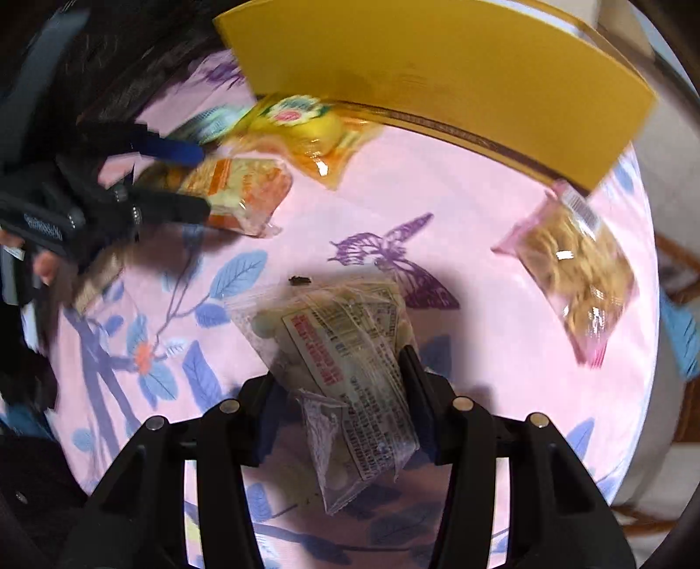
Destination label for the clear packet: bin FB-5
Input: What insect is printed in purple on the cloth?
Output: a butterfly
Input: What's the distance between the floral pink cloth at <460, 210> and the point at <508, 150>? Answer in a sentence.
Output: The distance from the floral pink cloth at <460, 210> to the point at <508, 150> is 68 mm.
Input: How far apart are the pink-edged cookie bag at <577, 272> and the point at <392, 402> in real space, point to point? Reply in plain English.
Output: Straight-line distance, the pink-edged cookie bag at <577, 272> to the point at <392, 402>: 129 mm.
Input: Tell me which of the printed label at <345, 350> and the floral pink cloth at <460, 210> is more distant from the lens. Answer in a sentence.
Output: For the printed label at <345, 350> versus the floral pink cloth at <460, 210>, the deeper object is the floral pink cloth.
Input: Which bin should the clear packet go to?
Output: bin FB-5
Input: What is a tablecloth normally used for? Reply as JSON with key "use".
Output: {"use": "covering and protecting a table"}
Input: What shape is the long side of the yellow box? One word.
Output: rectangular
